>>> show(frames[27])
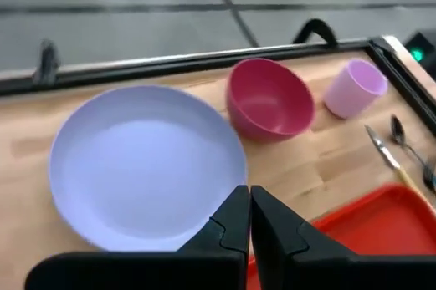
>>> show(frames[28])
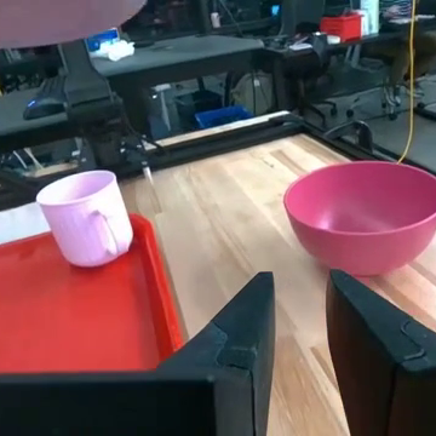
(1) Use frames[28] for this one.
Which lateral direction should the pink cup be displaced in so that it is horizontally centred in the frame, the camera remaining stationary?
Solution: right
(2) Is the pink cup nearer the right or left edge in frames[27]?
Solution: right
